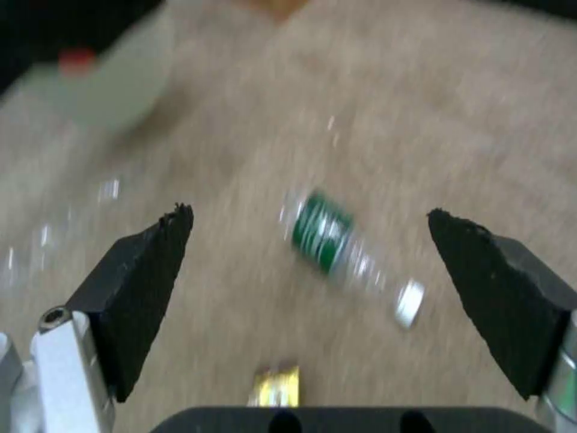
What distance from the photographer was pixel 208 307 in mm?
372

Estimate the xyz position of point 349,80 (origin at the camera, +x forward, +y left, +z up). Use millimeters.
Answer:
(599, -122, 209)

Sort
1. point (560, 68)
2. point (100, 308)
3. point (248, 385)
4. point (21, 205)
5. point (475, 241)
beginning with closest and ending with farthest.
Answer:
point (100, 308)
point (475, 241)
point (248, 385)
point (21, 205)
point (560, 68)

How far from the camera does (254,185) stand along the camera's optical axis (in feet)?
1.54

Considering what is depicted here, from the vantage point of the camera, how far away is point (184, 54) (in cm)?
70.1

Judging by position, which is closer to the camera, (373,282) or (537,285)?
(537,285)

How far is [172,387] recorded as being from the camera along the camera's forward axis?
327 mm

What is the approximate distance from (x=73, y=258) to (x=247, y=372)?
0.30 m

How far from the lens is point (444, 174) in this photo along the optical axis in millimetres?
457

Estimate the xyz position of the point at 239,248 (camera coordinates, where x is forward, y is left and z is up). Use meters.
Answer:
(0.413, 0.071, -0.034)

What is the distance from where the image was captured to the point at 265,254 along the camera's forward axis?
405 mm

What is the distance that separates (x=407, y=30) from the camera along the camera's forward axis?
26.95 inches

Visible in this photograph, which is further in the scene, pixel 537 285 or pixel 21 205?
pixel 21 205

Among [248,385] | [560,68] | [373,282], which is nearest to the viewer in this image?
[248,385]

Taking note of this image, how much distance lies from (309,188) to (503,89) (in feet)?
1.36

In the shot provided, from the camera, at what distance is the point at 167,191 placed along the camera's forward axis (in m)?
0.48

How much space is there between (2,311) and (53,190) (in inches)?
6.75

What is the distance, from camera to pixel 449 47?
2.084ft

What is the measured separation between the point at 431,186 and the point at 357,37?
1.217 feet

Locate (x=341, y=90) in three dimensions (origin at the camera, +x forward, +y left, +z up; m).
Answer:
(0.584, -0.102, 0.189)

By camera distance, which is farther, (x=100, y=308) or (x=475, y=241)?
(x=475, y=241)

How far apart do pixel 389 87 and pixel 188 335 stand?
1.626 ft
